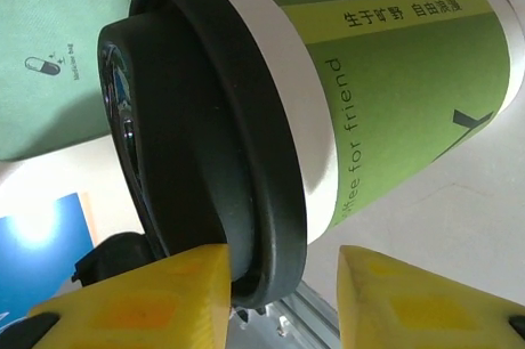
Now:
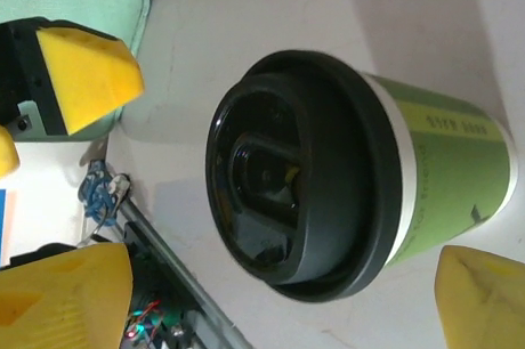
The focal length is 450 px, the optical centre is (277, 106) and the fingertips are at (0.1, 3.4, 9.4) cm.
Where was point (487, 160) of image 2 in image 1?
[464, 46]
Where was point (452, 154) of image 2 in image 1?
[394, 54]
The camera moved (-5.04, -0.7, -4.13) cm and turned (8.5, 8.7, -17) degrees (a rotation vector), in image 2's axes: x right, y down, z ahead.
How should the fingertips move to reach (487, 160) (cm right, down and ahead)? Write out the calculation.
In image 1: (464, 46)
Lens distortion: small
Without the rotation = (464, 46) rotated by (-8.5, -8.7, 17) degrees = (388, 158)
Disparity in x = 388 - 487 = -99 px
Pixels from centre = 388 - 277 = 111 px
Depth = (focal length · move right - pixels from centre · move ahead) / disparity = (450 · (-5.04) - 111 · (-4.13)) / (-99) = (-2268 - (-458.43)) / (-99) = -1809.57 / (-99) = 18.3 cm
Right of the camera = (x - centre x) · depth / focal length = (487 - 277) · 18.3 / 450 = 8.5 cm
Down from the camera = (y - centre y) · depth / focal length = (160 - 106) · 18.3 / 450 = 2.2 cm
From the fingertips = (right, down, depth) - fingertips = (8.5, 2.2, 18.3) - (0.1, 3.4, 9.4) = (8.4, -1.2, 8.9) cm
Would the fingertips close on that exact spot? no
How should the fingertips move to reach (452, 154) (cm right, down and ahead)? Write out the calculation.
In image 1: (394, 54)
Lens distortion: small
Without the rotation = (394, 54) rotated by (-8.5, -8.7, 17) degrees = (324, 146)
Disparity in x = 324 - 452 = -128 px
Pixels from centre = 324 - 277 = 47 px
Depth = (focal length · move right - pixels from centre · move ahead) / disparity = (450 · (-5.04) - 47 · (-4.13)) / (-128) = (-2268 - (-194.11)) / (-128) = -2073.89 / (-128) = 16.2 cm
Right of the camera = (x - centre x) · depth / focal length = (452 - 277) · 16.2 / 450 = 6.3 cm
Down from the camera = (y - centre y) · depth / focal length = (154 - 106) · 16.2 / 450 = 1.7 cm
From the fingertips = (right, down, depth) - fingertips = (6.3, 1.7, 16.2) - (0.1, 3.4, 9.4) = (6.2, -1.7, 6.8) cm
Would the fingertips close on that exact spot? no
